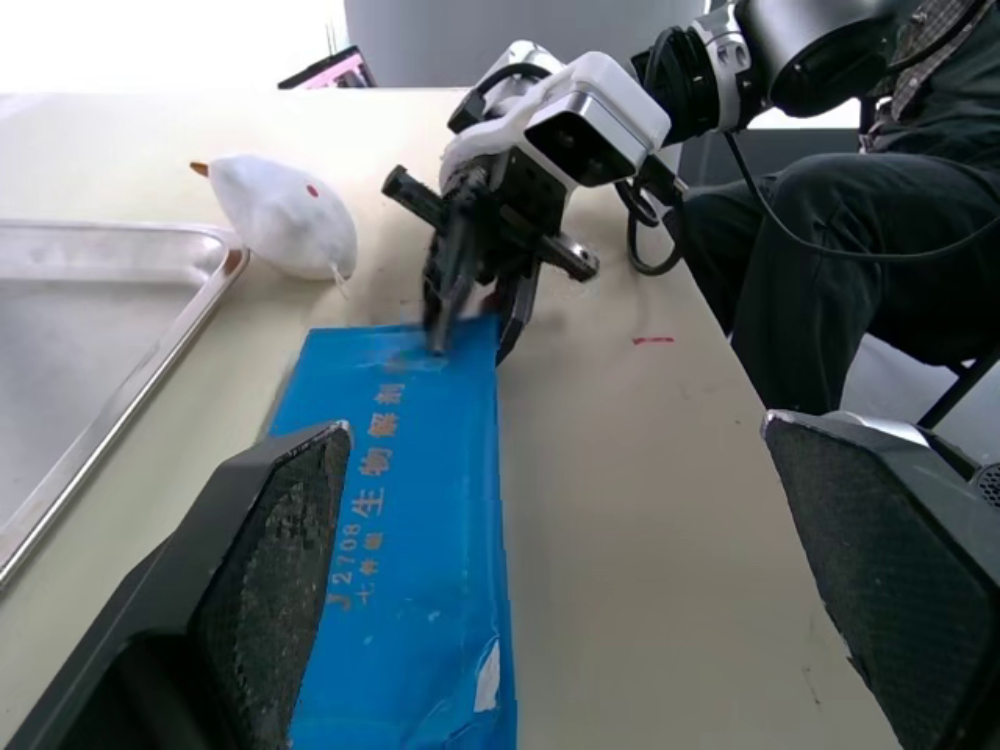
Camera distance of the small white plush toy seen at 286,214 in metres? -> 0.294 m
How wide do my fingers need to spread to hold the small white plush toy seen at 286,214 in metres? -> 0.046 m
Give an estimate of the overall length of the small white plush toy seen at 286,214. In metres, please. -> 0.078 m
